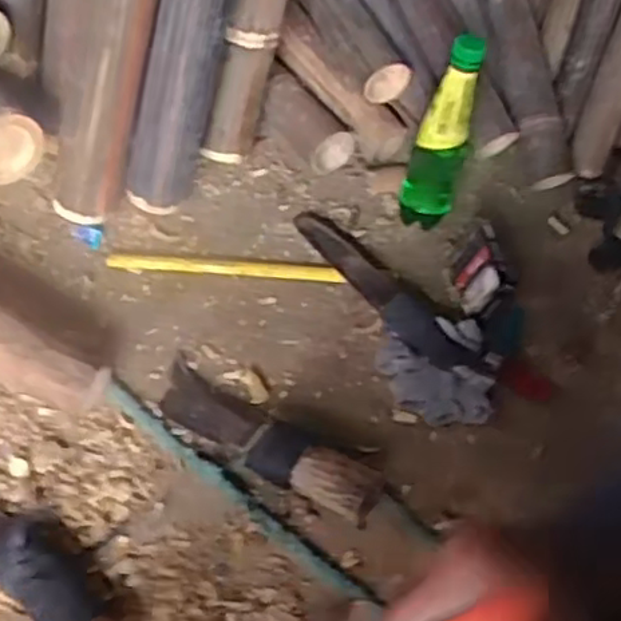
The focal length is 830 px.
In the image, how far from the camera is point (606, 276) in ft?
2.900

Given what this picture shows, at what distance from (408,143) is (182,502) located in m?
0.490

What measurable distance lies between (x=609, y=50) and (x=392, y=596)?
2.252 feet

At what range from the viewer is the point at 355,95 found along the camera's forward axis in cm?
95.4

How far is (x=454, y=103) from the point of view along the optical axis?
2.645ft

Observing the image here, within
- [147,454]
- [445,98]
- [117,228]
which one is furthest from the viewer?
[117,228]

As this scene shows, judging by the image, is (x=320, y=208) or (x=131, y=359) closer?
(x=131, y=359)

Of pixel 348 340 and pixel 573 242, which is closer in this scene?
pixel 348 340

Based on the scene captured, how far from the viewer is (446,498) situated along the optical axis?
74.5cm

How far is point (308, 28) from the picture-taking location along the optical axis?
980mm

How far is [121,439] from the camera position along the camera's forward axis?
72.7 centimetres

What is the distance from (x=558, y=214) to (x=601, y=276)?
3.93 inches

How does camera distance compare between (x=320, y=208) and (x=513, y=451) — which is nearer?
(x=513, y=451)

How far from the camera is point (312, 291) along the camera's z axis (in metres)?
0.849

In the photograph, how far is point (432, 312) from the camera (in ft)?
2.675

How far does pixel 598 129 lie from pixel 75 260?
0.611 meters

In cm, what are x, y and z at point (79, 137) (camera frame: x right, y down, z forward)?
(-21.6, -16.2, 78.5)

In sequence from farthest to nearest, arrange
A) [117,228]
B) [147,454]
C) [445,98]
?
[117,228]
[445,98]
[147,454]

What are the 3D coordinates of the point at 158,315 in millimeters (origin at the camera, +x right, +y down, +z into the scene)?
(-148, 5, 817)

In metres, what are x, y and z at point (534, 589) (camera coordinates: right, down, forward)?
(0.099, 0.123, 0.366)

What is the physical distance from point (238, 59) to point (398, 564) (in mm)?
530

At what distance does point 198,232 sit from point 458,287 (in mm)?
280

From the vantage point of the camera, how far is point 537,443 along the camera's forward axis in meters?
0.754
